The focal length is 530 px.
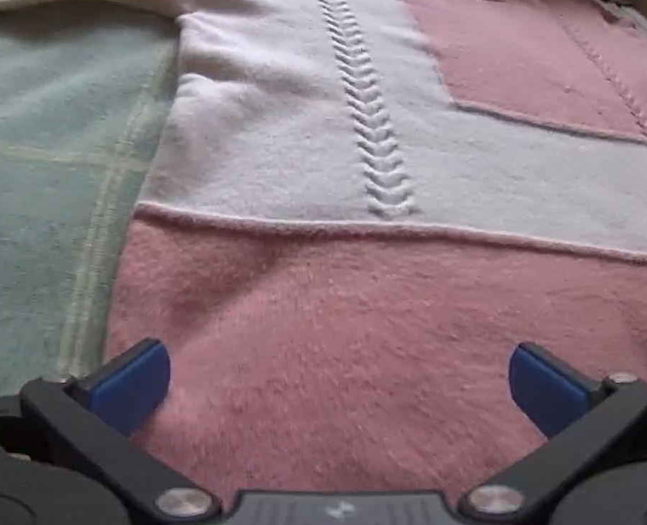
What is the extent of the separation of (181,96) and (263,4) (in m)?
0.119

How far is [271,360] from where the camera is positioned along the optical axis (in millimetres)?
165

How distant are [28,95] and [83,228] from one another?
0.092 m

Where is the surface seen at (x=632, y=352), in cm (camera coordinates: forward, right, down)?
(20.6, 13.6, 4.2)

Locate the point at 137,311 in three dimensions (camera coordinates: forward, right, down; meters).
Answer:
(0.162, -0.059, 0.016)

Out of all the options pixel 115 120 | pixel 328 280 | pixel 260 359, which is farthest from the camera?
pixel 115 120

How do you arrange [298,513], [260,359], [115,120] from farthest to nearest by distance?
[115,120] > [260,359] > [298,513]

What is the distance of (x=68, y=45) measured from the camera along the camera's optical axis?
0.247 meters

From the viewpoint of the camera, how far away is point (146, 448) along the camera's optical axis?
0.137 m

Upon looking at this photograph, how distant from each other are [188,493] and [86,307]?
0.115 metres

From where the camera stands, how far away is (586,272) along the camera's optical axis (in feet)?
0.744

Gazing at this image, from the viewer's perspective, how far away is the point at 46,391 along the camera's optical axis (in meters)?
0.085

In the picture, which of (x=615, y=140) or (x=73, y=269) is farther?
(x=615, y=140)

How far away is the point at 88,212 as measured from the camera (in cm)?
18.5

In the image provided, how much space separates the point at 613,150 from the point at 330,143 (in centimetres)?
19.7

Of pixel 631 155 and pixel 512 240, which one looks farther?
pixel 631 155

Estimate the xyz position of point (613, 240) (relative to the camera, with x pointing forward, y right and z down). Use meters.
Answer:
(0.247, 0.150, -0.009)

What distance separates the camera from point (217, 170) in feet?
0.680

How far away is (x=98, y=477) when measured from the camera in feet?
0.228

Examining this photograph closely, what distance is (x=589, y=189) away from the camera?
10.62 inches

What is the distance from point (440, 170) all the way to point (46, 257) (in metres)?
0.175

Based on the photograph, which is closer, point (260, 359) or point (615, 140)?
point (260, 359)

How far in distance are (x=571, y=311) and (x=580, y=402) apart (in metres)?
0.124
